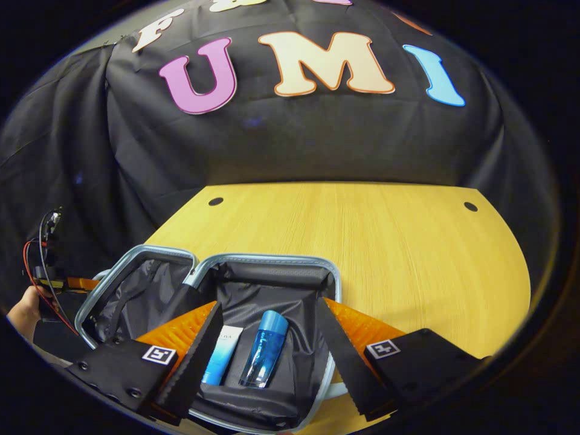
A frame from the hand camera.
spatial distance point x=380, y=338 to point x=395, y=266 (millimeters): 314
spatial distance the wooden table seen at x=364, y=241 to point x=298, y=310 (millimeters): 225
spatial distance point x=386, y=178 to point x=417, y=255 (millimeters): 364
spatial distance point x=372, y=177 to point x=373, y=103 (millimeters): 290
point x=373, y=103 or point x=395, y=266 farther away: point x=373, y=103
